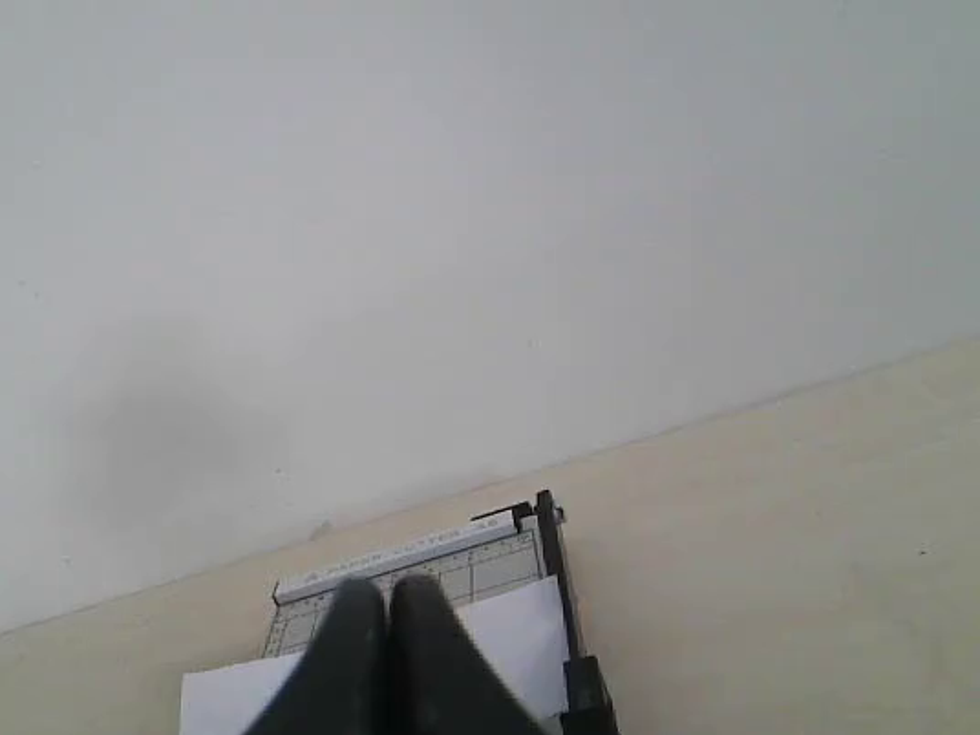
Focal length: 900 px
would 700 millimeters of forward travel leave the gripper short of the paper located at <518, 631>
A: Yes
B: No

B

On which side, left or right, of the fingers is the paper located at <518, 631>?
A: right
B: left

A

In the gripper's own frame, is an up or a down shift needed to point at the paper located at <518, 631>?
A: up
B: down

B

